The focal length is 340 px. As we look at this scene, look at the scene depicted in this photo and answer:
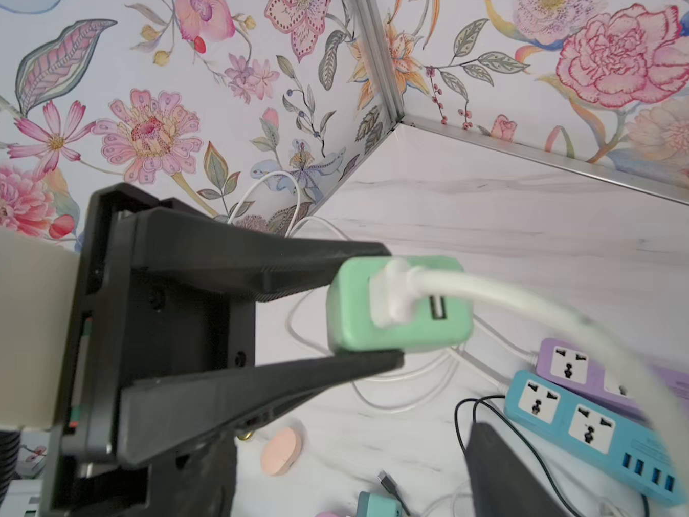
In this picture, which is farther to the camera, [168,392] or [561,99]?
[561,99]

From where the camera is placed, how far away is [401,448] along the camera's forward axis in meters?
0.436

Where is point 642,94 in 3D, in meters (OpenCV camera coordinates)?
(0.398, -0.204, 0.453)

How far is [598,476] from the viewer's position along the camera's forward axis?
0.354m

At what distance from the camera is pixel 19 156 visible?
0.461 m

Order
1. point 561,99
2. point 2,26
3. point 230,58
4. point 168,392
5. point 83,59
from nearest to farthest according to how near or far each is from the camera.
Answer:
1. point 168,392
2. point 2,26
3. point 83,59
4. point 561,99
5. point 230,58

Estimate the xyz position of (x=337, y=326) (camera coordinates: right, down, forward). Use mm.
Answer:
(-2, 18, 99)

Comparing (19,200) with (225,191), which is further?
(225,191)

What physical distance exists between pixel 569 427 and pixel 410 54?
2.122 ft

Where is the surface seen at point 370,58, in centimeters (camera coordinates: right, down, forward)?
(5.6, -41.0, 74.8)

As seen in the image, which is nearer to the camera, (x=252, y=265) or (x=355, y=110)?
(x=252, y=265)

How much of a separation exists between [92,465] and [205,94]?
23.35 inches

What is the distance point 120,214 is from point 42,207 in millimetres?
523

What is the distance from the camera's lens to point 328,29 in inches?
26.26

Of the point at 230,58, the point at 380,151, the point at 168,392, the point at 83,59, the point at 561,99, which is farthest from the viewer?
the point at 380,151

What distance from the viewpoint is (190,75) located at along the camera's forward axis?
550 millimetres

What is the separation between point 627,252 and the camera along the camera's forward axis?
1.512 ft

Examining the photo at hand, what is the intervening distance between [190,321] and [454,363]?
1.354 feet

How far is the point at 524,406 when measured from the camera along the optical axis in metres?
0.382

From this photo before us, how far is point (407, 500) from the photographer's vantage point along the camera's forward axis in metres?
0.405

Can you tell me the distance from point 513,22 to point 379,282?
584mm

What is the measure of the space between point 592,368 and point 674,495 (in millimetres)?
113

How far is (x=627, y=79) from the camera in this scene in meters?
0.453
